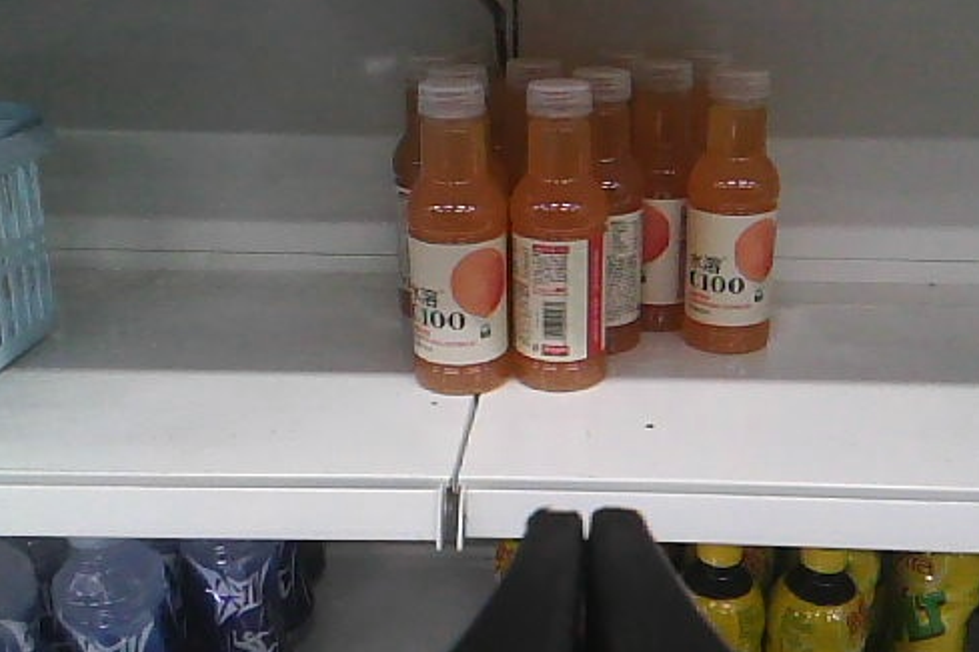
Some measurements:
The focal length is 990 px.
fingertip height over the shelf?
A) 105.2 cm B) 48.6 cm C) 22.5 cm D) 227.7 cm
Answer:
C
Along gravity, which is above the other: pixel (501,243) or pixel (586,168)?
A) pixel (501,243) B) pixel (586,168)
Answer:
B
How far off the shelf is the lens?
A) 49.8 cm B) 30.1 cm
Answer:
B
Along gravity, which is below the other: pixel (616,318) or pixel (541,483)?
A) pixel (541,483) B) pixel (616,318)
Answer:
A
